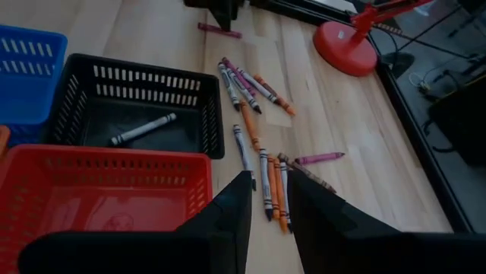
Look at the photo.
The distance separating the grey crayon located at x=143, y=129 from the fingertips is 21.3 cm.
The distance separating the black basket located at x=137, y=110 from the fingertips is 24.0 cm.
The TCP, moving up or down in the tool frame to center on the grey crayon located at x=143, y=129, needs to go 3.3 cm down.
